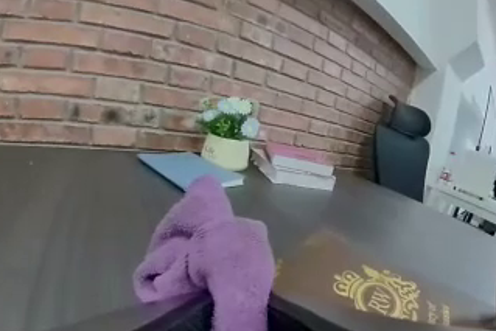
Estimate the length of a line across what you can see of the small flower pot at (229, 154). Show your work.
Actual span ≈ 11.8 cm
Edge pixels: (202, 149), (248, 157)
Apparent span = √((248 - 202)² + (157 - 149)²) = 47 px
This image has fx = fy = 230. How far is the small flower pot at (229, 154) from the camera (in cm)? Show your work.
Depth = focal length × actual span / apparent span = 230 × 11.8 / 47 = 57.7 cm
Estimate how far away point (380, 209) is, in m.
0.505
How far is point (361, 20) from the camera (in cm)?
82.0
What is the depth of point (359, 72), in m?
0.912
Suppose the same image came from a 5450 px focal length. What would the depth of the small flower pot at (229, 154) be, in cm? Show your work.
Depth = focal length × actual span / apparent span = 5450 × 11.8 / 47 = 1368.3 cm
